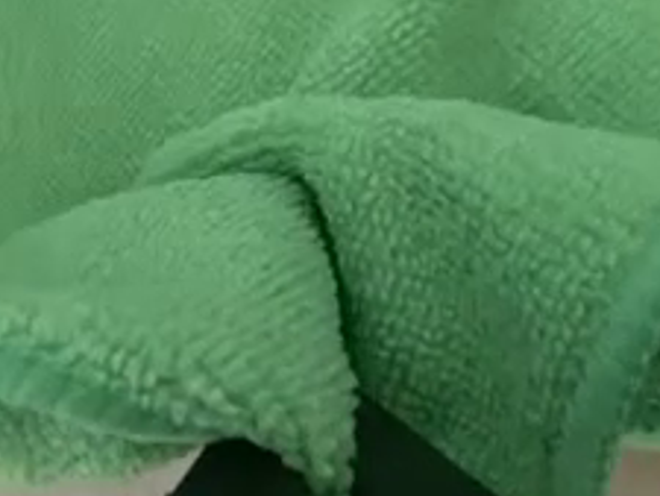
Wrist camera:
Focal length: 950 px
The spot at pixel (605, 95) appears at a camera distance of 12.9 centimetres.
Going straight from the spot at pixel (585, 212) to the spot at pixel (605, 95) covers 3.4 centimetres.
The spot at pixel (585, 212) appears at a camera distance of 10.1 centimetres.
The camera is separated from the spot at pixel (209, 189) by 10.9 centimetres.
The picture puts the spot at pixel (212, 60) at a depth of 14.7 centimetres.
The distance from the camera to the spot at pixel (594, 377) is 10.1 centimetres.
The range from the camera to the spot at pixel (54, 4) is 15.6 centimetres.
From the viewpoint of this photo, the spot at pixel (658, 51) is 12.7 centimetres away.
